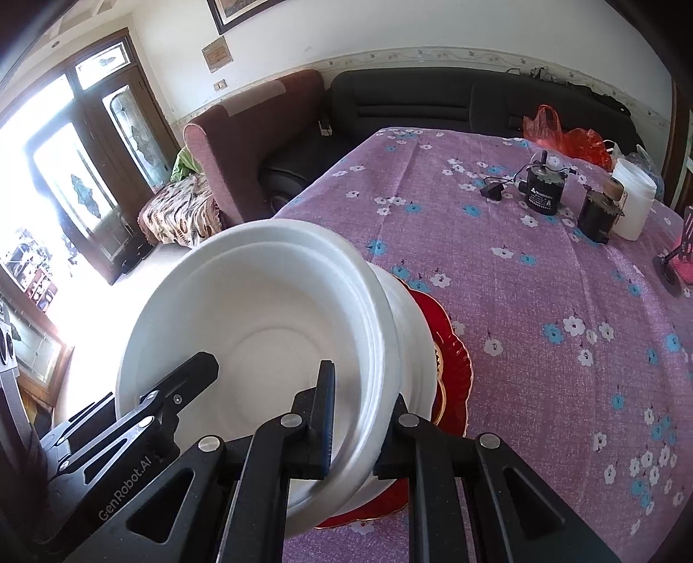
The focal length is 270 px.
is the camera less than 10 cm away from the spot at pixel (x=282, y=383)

No

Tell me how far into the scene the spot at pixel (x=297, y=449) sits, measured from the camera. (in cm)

6.7 cm

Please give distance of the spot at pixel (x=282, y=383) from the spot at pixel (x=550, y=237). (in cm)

34.8 cm

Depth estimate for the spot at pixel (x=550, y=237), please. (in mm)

258 mm

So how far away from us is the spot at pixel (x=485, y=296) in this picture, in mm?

235 mm

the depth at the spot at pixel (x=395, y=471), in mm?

64 mm

